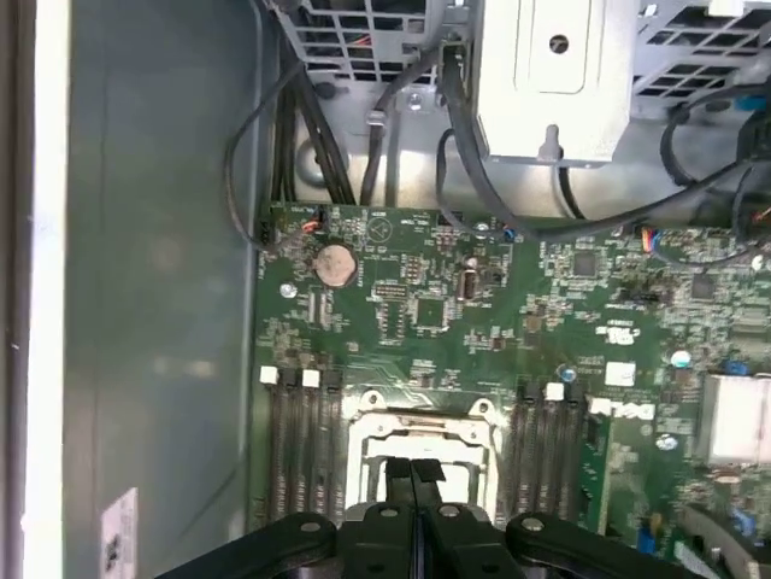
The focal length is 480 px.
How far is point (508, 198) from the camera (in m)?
0.246
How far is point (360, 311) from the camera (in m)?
0.242
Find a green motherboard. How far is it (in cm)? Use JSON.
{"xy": [593, 343], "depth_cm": 23.8}
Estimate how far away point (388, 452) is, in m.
0.239
